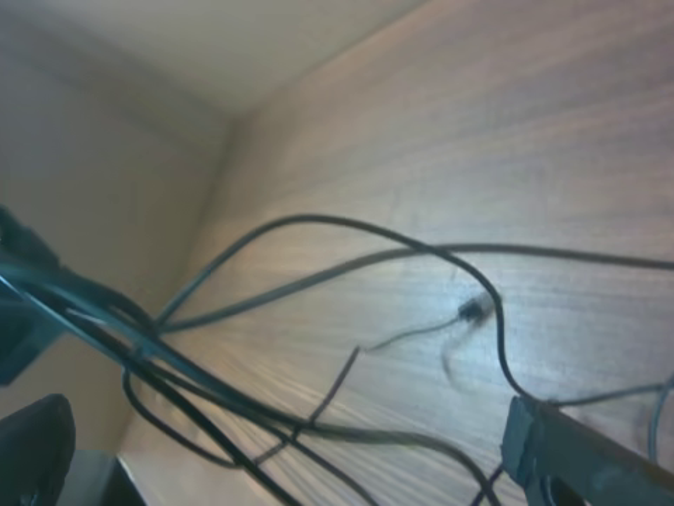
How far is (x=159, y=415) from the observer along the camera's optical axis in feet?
2.62

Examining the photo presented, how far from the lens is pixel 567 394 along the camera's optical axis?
31.2 centimetres

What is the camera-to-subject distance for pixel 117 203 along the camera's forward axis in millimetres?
903

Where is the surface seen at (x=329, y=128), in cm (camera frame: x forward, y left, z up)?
(69.3, 1.3, 18.9)

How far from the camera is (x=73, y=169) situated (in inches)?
33.71

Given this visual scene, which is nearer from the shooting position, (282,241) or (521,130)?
(521,130)

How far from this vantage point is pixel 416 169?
0.51 m

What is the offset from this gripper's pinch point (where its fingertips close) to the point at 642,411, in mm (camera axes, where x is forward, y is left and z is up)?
(185, -185, -57)

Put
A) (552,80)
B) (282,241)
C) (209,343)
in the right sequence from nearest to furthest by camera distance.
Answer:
(552,80) → (282,241) → (209,343)

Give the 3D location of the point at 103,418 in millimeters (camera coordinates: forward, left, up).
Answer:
(876, 472, -333)

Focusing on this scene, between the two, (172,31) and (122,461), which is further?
(122,461)

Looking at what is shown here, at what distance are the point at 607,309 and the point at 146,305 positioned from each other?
85.0 cm

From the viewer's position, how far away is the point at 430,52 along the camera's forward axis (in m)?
0.56

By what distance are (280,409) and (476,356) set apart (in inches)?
10.43

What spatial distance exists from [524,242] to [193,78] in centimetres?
78.3

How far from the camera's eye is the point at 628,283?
309 millimetres

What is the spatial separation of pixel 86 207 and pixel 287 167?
1.432ft

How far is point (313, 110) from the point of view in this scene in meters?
0.76

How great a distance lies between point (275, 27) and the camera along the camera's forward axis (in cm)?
73.1

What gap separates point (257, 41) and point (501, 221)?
0.57m

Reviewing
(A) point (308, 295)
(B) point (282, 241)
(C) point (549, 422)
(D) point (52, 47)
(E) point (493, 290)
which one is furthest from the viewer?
(D) point (52, 47)

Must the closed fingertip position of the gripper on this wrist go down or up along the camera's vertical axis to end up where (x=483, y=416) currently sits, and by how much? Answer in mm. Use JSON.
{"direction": "down", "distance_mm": 87}

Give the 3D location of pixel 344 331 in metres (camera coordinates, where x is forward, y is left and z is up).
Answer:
(0.499, -0.007, -0.085)

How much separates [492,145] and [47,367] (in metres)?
0.86

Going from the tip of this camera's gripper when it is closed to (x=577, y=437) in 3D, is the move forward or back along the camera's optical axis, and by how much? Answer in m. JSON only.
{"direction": "back", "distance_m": 0.017}

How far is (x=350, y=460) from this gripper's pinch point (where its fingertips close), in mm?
371
